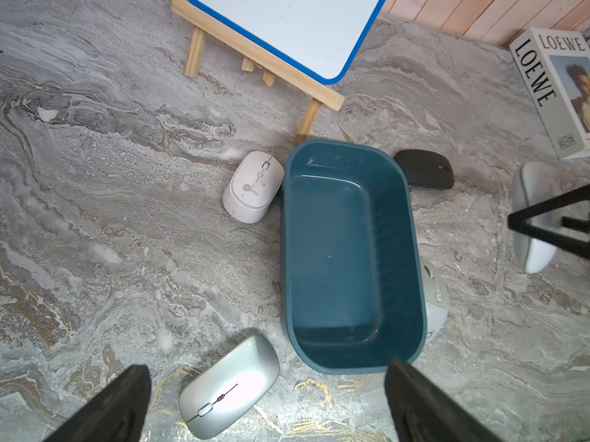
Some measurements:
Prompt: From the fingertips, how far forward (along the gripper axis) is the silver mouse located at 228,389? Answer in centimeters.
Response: approximately 9.7cm

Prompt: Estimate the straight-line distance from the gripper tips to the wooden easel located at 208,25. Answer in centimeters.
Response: approximately 33.0cm

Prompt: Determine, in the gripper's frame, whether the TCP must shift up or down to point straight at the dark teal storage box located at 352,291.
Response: down

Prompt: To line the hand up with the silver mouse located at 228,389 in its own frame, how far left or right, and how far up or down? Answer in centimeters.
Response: 4.2cm left; 16.6cm down

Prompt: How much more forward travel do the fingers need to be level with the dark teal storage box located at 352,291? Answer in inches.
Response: approximately 7.7in

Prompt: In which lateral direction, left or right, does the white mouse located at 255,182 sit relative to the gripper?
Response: left

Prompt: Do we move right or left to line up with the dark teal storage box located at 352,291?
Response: right

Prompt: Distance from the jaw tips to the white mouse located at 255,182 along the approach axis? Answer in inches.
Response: approximately 9.2in

